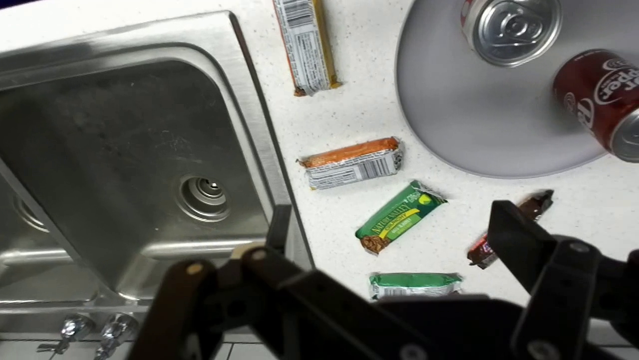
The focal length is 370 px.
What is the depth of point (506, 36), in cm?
24.3
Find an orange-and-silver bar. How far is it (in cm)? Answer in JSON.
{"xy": [352, 164], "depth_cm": 40.8}
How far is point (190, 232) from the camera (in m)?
0.59
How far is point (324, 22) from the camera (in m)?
0.35
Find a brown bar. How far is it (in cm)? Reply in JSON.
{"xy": [536, 204], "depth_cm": 42.3}
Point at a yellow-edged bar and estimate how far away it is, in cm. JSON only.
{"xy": [305, 47], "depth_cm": 34.5}
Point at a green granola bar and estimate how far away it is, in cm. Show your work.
Location: (399, 217)
Opposite edges: (388, 201), (409, 229)
Size in pixels = sqrt((409 - 388)**2 + (229 - 201)**2) = 35 px
True size ~ 4.6 cm
Distance = focal length * true size / size in pixels = 370 * 4.6 / 35 = 48.6 cm
